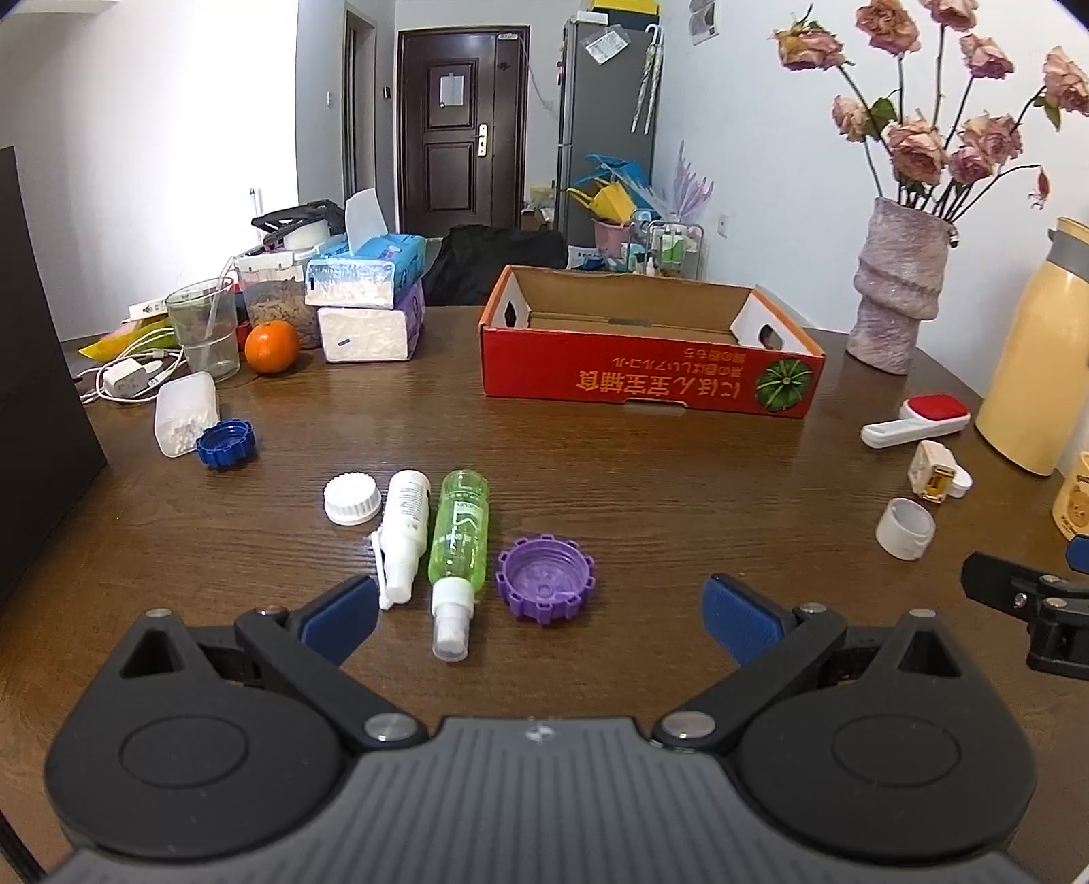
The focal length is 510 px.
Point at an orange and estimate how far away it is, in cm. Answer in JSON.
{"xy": [273, 342], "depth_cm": 48.5}
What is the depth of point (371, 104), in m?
3.160
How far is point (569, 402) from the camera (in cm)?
47.1
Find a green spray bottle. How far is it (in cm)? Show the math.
Location: (459, 547)
Edges: (429, 562), (485, 569)
Span in pixels = √((485 - 429)² + (569 - 562)²) = 56 px
Physical span ≈ 3.1 cm
Distance = focal length · physical span / span in pixels = 510 · 3.1 / 56 = 28.2 cm
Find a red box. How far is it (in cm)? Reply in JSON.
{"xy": [557, 332], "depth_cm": 43.1}
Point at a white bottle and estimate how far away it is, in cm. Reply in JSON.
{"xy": [402, 535], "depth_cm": 28.6}
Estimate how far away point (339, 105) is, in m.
2.594
